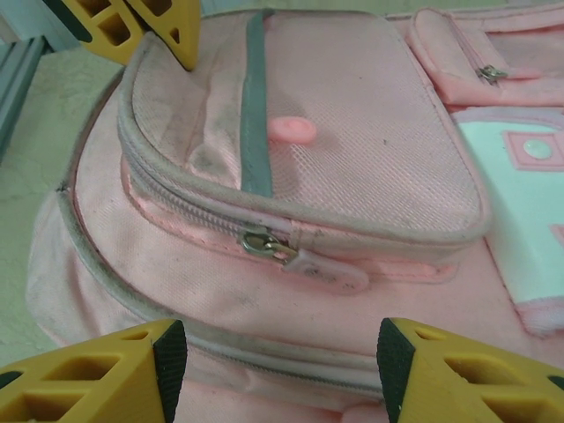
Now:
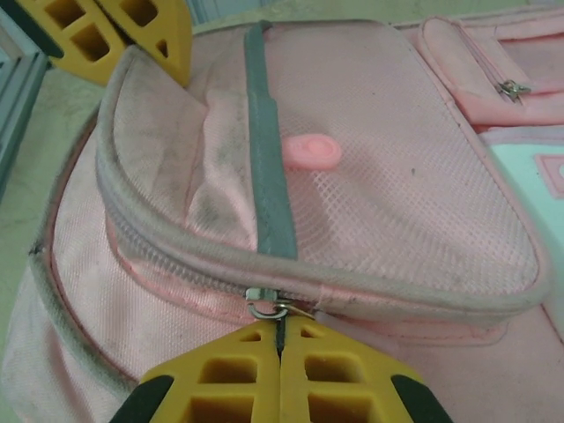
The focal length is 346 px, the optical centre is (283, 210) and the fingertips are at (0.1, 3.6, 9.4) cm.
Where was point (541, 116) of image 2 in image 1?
[515, 98]
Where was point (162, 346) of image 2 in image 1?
[162, 267]
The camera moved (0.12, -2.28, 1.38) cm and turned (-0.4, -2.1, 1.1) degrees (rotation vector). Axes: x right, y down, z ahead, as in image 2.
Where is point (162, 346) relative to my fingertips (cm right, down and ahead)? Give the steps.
Match in image 1: (162, 267)
Lens distortion: small
Without the rotation = (162, 267) rotated by (0.4, 2.1, -1.1) degrees = (177, 266)
Parallax in y = 266 - 346 = -80 px
Pixels from centre = 266 - 210 = 56 px
Depth = (focal length · move down - pixels from centre · move ahead) / parallax = (346 · (-2.28) - 56 · 1.38) / (-80) = (-788.88 - 77.28) / (-80) = -866.16 / (-80) = 10.8 cm
Right of the camera = (x - centre x) · depth / focal length = (162 - 283) · 10.8 / 346 = -3.8 cm
Down from the camera = (y - centre y) · depth / focal length = (346 - 210) · 10.8 / 346 = 4.2 cm
Offset = (right, down, depth) - fingertips = (-3.8, 4.2, 10.8) - (0.1, 3.6, 9.4) = (-3.9, 0.6, 1.4) cm
Between the fingers? maybe
